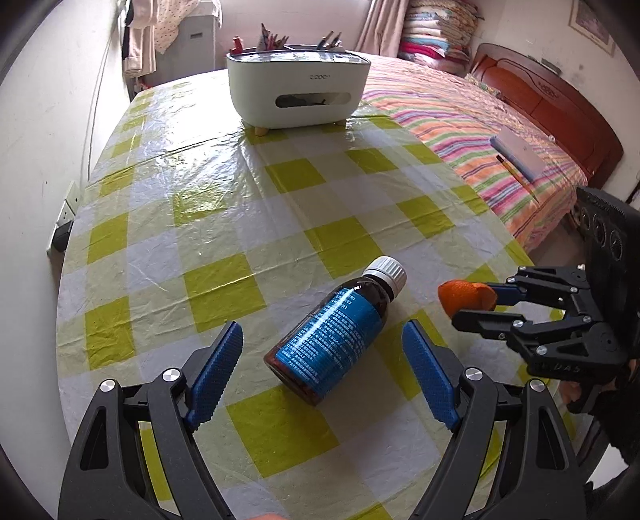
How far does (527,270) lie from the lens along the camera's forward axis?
16.0 centimetres

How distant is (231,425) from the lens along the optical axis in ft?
0.415

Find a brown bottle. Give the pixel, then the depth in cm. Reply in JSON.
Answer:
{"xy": [334, 340], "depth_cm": 12.8}

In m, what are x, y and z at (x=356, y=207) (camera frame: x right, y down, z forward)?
(0.036, -0.057, 0.250)

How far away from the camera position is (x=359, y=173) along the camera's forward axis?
28.6 cm

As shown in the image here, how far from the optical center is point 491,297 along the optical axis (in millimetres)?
149

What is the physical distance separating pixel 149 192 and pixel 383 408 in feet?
1.038

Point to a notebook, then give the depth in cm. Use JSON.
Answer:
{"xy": [518, 154], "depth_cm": 40.7}

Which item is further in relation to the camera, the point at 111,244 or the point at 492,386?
the point at 111,244

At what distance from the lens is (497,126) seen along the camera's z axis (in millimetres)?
616

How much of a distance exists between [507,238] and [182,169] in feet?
1.433

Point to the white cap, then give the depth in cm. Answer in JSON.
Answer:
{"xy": [387, 272], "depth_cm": 16.7}

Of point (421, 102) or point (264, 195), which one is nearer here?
point (264, 195)

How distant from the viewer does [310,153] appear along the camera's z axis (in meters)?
0.299

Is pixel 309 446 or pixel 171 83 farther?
pixel 171 83

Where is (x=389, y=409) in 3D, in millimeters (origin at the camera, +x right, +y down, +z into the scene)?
(47, 102, 145)

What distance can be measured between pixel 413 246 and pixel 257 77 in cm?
26.8

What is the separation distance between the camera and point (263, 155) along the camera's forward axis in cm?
28.6

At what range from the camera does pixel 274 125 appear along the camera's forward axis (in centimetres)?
30.0

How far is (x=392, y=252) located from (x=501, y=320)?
4.65 inches

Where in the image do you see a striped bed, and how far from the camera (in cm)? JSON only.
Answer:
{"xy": [472, 132], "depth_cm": 45.7}

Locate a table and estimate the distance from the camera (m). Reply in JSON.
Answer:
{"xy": [208, 224], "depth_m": 0.214}
